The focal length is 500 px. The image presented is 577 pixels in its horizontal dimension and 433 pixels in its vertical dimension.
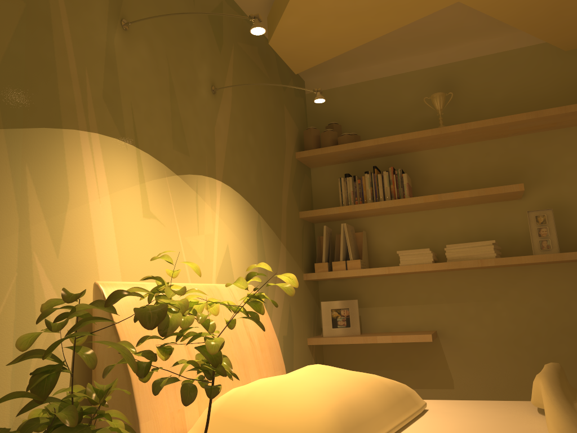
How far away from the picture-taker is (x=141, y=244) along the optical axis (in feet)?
5.57

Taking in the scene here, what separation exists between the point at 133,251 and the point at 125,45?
72 centimetres

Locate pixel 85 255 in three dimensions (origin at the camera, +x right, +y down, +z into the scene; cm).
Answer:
(-59, 11, 145)

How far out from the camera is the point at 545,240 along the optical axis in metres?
2.81

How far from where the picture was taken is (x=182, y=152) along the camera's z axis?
6.59ft

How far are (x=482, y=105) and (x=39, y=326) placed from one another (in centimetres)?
286

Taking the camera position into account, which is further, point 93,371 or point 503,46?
point 503,46

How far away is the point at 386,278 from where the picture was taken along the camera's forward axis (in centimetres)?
327

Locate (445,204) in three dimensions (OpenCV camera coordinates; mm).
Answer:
(965, -71, 3074)

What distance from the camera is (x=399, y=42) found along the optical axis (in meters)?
3.21

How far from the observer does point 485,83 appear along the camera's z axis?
3211 mm

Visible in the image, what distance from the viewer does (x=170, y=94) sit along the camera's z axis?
198 centimetres

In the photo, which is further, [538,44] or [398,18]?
[538,44]

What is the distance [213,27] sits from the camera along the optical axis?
2.40m

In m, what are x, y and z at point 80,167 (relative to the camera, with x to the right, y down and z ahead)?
(-0.61, -0.14, 1.48)

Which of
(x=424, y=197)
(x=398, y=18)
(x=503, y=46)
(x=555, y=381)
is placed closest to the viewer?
(x=555, y=381)

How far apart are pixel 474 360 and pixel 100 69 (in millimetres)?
2599

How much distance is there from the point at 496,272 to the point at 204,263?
6.18ft

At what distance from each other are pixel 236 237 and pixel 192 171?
442mm

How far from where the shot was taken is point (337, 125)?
3.43m

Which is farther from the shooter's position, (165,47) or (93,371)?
(165,47)

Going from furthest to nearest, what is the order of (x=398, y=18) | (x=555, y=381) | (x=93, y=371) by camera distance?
(x=398, y=18) > (x=555, y=381) > (x=93, y=371)

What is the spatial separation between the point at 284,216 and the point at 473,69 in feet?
5.19
